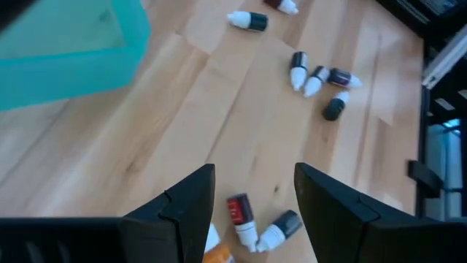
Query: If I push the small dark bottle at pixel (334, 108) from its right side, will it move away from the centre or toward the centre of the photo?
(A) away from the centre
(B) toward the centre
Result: B
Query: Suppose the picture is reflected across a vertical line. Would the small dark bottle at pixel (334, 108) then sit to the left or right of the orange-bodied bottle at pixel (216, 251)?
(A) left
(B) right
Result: A
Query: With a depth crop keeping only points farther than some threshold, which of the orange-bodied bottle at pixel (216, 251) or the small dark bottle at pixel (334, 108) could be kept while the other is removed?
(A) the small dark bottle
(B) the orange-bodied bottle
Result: A
